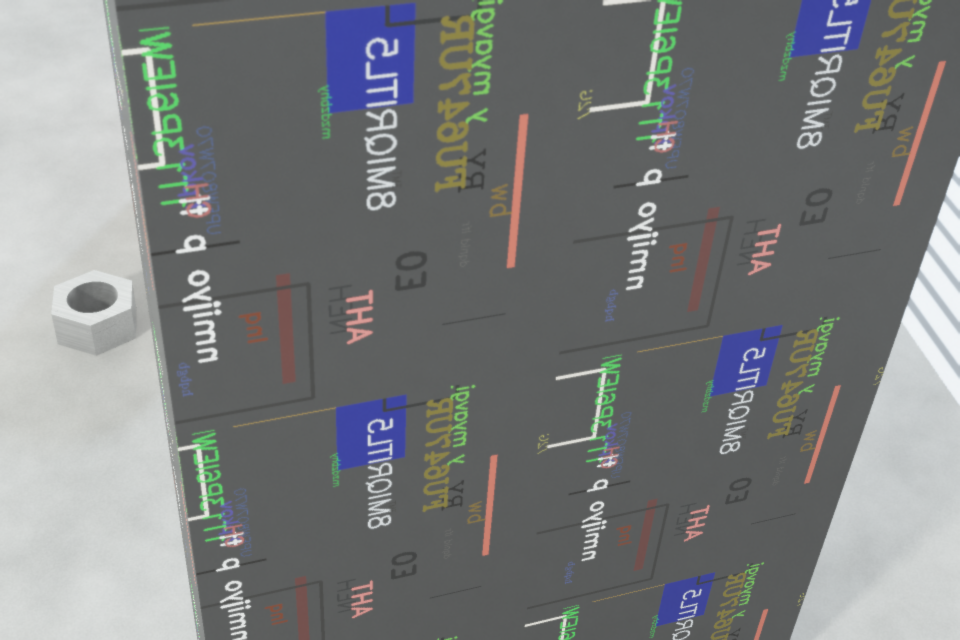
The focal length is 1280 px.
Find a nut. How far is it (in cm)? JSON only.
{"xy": [91, 300], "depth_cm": 55.2}
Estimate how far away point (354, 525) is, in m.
0.316
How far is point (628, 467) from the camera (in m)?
0.336
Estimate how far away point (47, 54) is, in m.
0.723
